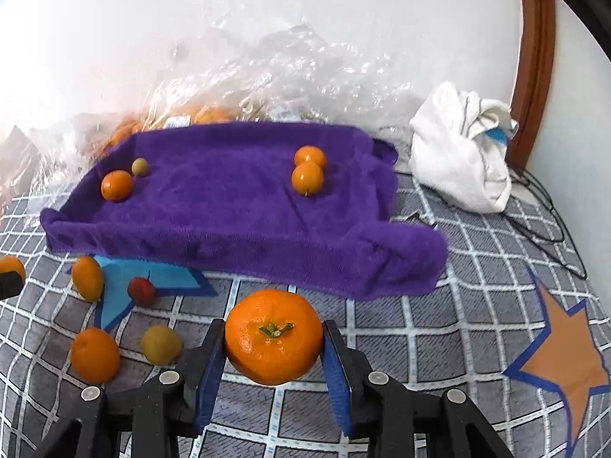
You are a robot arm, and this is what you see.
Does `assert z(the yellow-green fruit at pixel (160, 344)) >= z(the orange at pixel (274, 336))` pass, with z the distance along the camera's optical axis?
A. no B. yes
B
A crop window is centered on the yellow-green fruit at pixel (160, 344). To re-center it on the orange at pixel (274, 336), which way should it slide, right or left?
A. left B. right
B
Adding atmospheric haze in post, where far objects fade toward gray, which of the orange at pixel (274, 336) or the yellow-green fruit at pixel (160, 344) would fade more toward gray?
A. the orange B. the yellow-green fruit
B
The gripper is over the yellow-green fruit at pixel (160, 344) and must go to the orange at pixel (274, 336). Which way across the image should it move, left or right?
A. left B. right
B
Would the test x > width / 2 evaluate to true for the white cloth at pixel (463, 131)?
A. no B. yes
B
